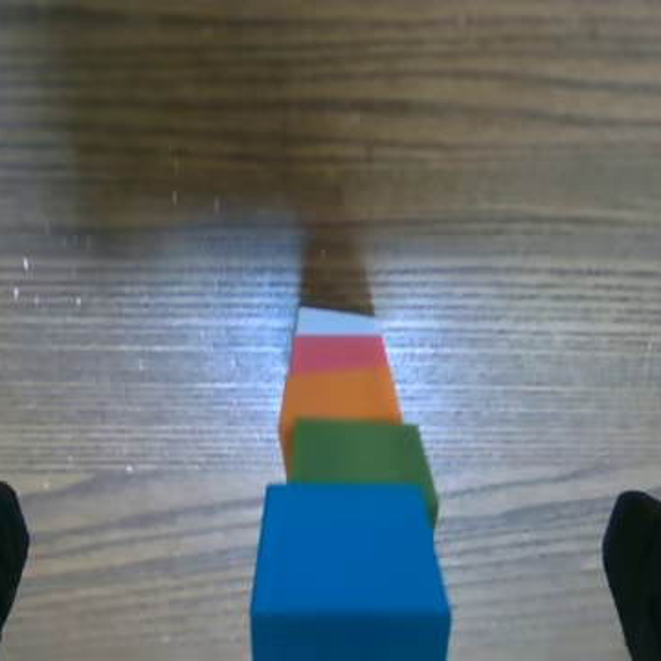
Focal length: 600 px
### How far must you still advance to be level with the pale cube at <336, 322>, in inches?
3.9

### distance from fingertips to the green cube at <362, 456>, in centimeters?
1.9

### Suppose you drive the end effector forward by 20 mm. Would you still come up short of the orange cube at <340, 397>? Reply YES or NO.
YES

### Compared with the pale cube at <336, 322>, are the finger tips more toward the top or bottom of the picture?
bottom

